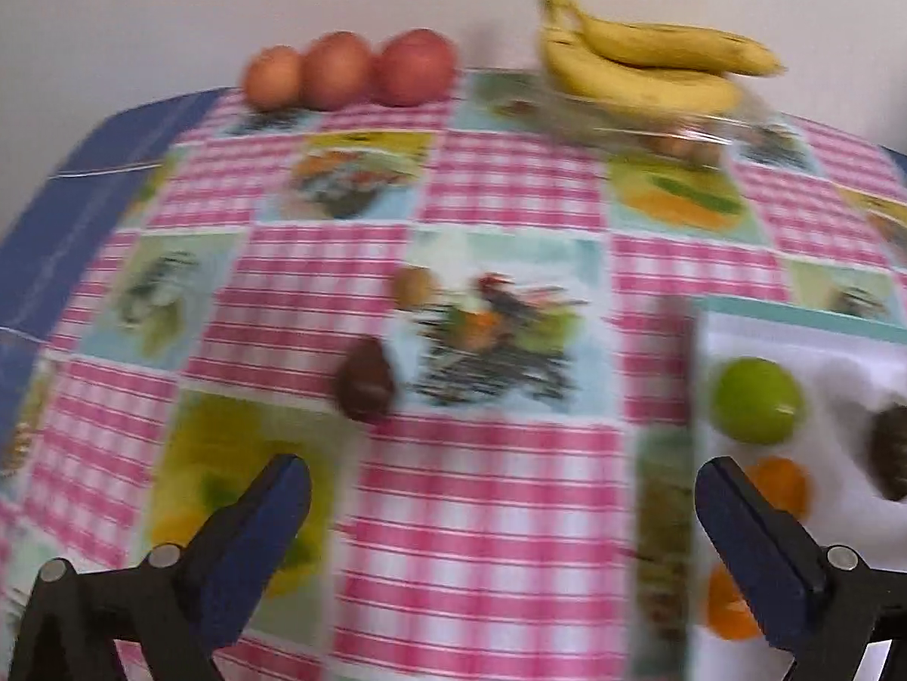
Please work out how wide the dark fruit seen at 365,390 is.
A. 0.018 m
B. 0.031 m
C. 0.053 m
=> B. 0.031 m
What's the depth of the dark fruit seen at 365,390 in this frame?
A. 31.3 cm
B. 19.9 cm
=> B. 19.9 cm
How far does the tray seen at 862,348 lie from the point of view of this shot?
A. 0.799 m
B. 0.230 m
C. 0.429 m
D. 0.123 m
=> B. 0.230 m
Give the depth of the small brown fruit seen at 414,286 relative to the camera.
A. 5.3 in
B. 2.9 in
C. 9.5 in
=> C. 9.5 in
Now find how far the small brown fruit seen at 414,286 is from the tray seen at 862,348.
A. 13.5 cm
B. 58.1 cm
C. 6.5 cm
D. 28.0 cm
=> D. 28.0 cm
